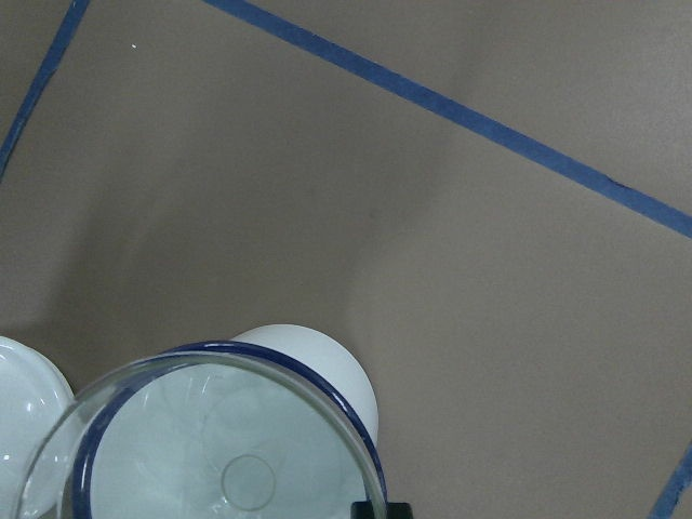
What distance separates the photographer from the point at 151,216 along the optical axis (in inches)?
10.90

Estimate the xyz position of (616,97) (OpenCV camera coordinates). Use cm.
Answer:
(13.6, -8.2, 25.1)

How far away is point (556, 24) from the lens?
0.253 m

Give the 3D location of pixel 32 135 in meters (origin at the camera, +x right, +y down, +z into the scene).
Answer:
(-0.177, -0.071, 0.283)

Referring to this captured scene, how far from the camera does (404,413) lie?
0.264m

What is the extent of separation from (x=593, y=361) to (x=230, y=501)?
0.185 metres

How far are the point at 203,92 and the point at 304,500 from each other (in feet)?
0.690

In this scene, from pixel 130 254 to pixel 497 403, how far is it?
213 mm

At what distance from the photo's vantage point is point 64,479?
0.187 metres

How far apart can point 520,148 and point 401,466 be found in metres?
0.176

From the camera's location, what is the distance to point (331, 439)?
0.570 ft

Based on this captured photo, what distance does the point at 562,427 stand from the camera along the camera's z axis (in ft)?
0.837

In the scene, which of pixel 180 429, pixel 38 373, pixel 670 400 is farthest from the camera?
pixel 38 373

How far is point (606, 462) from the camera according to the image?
25.3 cm

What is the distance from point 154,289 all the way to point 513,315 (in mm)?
193

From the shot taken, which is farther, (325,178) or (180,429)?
(325,178)

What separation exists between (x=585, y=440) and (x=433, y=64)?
0.208 m

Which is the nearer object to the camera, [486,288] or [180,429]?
[180,429]

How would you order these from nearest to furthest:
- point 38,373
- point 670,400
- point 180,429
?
point 180,429 < point 670,400 < point 38,373

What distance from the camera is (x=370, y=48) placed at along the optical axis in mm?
263

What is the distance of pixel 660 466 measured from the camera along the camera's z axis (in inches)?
9.86

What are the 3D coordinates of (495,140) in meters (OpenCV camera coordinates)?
(0.077, -0.062, 0.257)

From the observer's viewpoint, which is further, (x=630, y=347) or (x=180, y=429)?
(x=630, y=347)
